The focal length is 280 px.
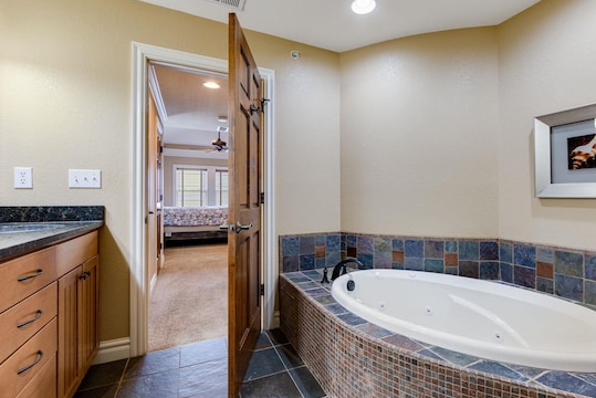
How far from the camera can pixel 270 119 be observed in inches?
87.1

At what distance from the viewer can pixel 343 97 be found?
2.45 m

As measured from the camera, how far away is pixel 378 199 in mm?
2273

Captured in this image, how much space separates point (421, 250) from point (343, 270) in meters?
0.63

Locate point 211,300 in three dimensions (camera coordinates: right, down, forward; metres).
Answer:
(-0.86, 1.03, 2.93)

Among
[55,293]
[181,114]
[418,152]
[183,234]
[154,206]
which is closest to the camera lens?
[55,293]

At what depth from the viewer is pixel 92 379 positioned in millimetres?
1692

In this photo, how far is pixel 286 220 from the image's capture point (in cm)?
230

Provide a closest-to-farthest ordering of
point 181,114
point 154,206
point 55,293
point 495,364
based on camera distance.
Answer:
point 495,364 → point 55,293 → point 154,206 → point 181,114

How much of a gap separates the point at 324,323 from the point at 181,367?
97cm

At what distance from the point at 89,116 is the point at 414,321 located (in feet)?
8.23

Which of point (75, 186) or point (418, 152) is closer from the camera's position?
point (75, 186)

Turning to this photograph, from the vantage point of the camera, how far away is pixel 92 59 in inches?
72.0

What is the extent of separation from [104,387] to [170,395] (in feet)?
1.28

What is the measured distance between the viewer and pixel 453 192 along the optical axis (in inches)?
80.8

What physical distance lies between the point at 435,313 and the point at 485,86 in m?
1.71

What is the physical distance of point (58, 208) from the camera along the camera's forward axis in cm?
176

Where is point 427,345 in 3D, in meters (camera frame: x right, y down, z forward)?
(0.54, 0.61, 1.12)

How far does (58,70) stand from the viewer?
1.77 meters

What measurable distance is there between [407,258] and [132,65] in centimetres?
236

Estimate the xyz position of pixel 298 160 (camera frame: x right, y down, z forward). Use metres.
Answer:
(0.01, -0.32, 2.32)

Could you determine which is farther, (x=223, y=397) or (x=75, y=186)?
(x=75, y=186)

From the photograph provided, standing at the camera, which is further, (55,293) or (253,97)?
(253,97)
